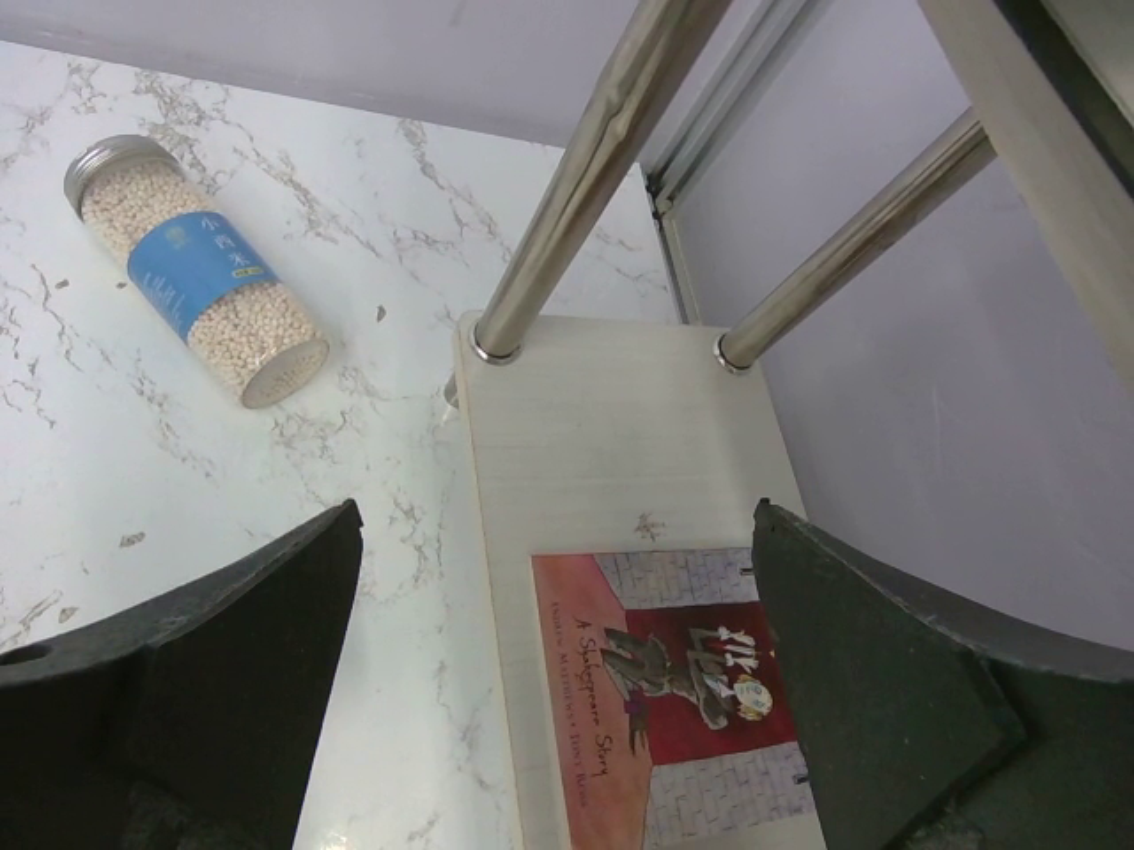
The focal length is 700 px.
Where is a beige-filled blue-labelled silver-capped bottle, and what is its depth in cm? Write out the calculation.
Position in the image: (183, 252)
Endpoints: (153, 304), (237, 230)
Size in the image = √((237 − 153)² + (304 − 230)²) = 112 px
True size ≈ 5.6 cm
Distance from the camera = focal length × true size ÷ size in the image = 700 × 5.6 ÷ 112 = 35.0 cm
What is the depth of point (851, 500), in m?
0.44
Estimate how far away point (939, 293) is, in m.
0.39
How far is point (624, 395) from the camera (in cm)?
39.7
